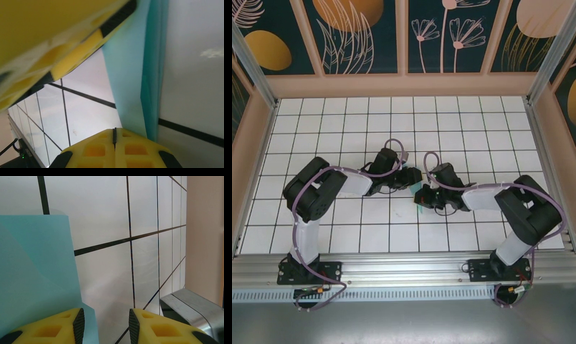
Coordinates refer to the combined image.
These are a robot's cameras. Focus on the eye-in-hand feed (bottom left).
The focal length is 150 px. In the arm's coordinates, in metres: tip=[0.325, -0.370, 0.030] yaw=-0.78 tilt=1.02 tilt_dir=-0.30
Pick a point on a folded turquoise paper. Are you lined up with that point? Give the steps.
Folded turquoise paper: pixel (25, 274)
Going straight down, the gripper lands at: (80, 307)
Error right in the picture ≈ -0.039 m
Error up in the picture ≈ 0.028 m
Picture right, in the arm's axes = (cos(yaw), sin(yaw)) = (cos(-0.78), sin(-0.78)) = (0.711, -0.703)
Picture up, in the arm's axes = (-sin(yaw), cos(yaw)) = (0.703, 0.711)
Move = error right · picture right + error up · picture up = -0.039 · (0.711, -0.703) + 0.028 · (0.703, 0.711) = (-0.008, 0.047) m
New position = tip + move = (0.325, -0.370) + (-0.008, 0.047) = (0.317, -0.323) m
Length of the move = √((-0.008)² + 0.047²) = 0.048 m
Lined up (within 0.02 m)? 0.048 ≥ 0.02, so no
